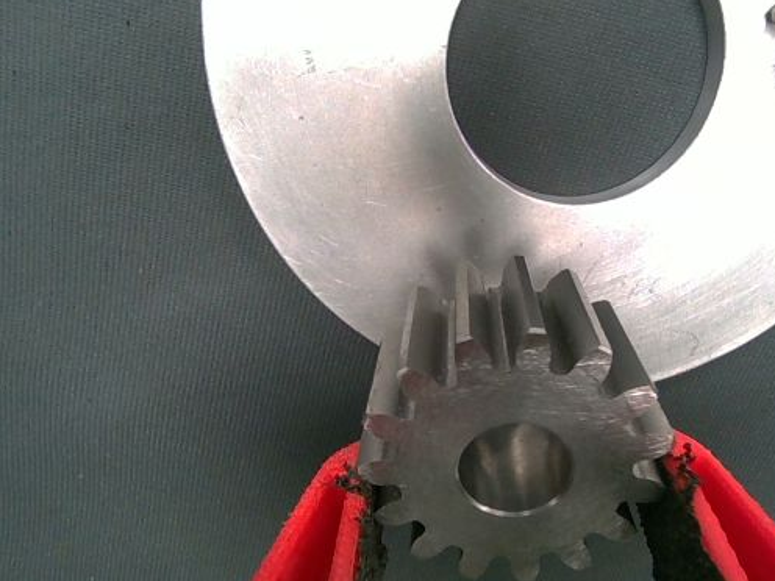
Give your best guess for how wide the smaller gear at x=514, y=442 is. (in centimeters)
3.8 cm
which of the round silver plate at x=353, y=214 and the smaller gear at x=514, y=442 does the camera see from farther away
The round silver plate
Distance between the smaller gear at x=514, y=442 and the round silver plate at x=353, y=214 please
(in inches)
2.2 in
